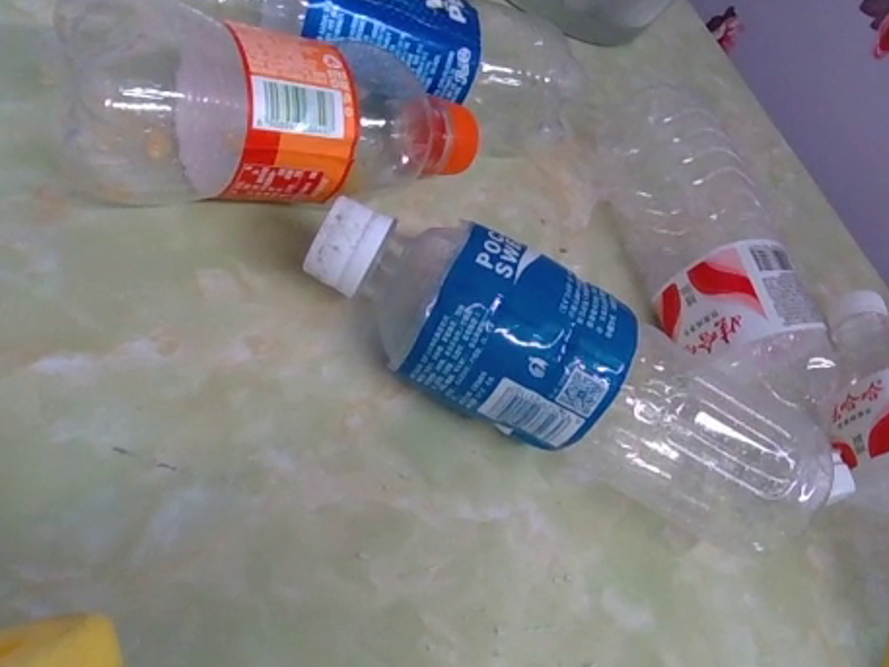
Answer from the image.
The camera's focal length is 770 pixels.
I need to center on the orange-label bottle at column 267, row 111. Shift left or right?
A. right
B. left
B
Please check if the fingers are aligned to the blue-label bottle at column 510, row 337 within 2.6 cm.
A. No
B. Yes
A
Project the fingertip-to-blue-label bottle at column 510, row 337 vector onto the approach axis: how long is it?
A. 10.4 cm
B. 7.1 cm
C. 15.3 cm
C
